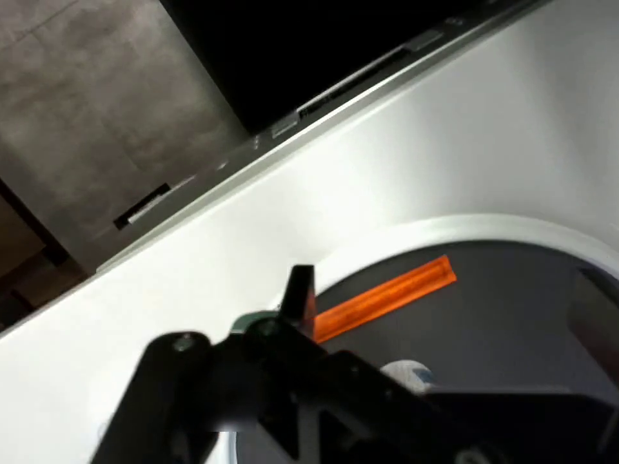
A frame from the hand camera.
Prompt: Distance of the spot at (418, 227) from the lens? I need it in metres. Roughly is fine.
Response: About 0.37 m.

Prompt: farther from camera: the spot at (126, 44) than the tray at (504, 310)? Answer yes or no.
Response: Yes.

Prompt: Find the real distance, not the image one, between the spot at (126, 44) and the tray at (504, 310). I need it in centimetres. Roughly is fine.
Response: About 115 cm.

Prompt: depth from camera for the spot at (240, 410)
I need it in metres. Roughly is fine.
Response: About 0.12 m.

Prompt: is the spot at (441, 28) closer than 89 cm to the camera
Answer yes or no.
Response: Yes.

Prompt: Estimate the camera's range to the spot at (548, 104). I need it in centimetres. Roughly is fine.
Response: About 35 cm.

